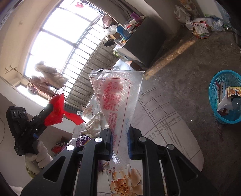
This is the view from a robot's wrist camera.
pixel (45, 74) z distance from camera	1384 millimeters
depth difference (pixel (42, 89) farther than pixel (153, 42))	547 millimeters
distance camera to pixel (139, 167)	151 millimeters
